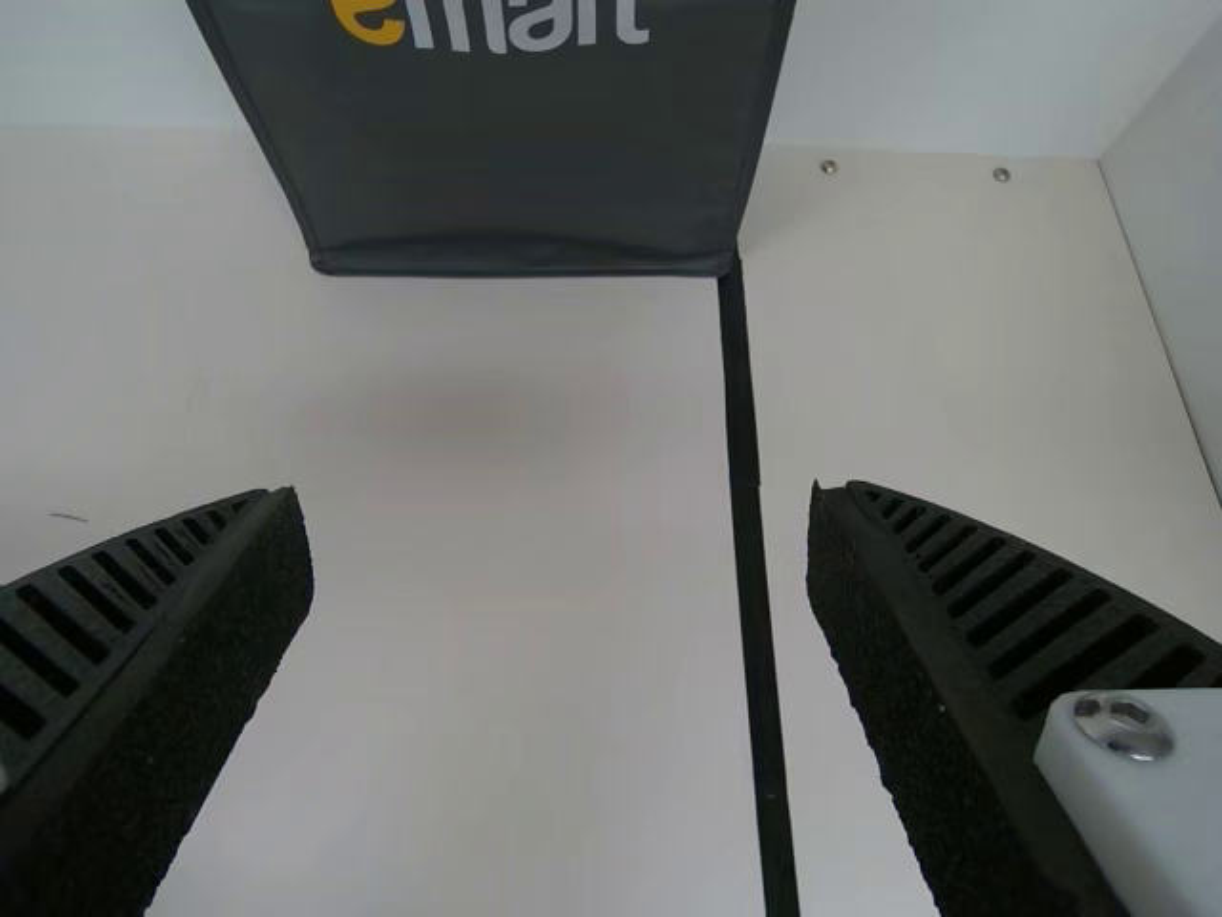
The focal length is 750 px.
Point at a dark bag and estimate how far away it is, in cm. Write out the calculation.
Pixel: (493, 138)
Edges: (258, 137), (760, 137)
Size in pixels = 760 − 258 = 502 px
Physical size ≈ 28.8 cm
Depth = focal length × physical size / size in pixels = 750 × 28.8 / 502 = 43.0 cm
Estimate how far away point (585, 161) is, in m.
0.436
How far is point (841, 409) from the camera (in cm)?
49.9
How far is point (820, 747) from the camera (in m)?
0.409
